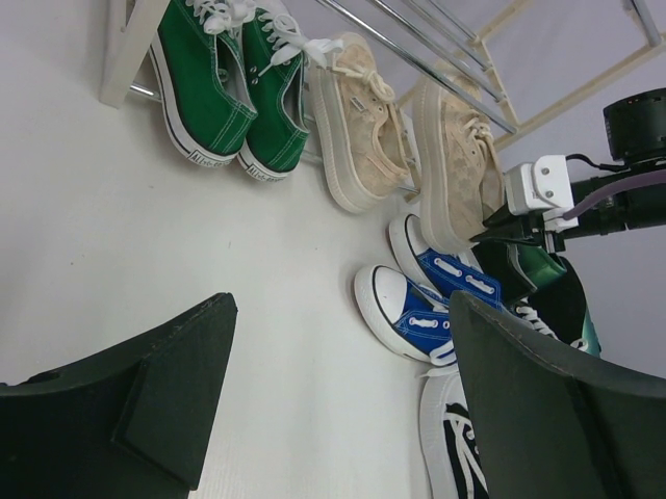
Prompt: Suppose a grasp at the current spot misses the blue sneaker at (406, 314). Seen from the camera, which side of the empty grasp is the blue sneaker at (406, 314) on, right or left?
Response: Right

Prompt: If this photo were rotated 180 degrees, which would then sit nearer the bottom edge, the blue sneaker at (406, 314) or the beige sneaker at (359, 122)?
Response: The beige sneaker

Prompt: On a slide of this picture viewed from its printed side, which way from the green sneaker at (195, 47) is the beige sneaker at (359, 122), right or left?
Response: Right

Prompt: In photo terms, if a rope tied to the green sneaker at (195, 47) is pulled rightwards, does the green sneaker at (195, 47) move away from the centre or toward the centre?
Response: Toward the centre

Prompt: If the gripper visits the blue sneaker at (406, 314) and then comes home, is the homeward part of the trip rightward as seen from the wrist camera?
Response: No

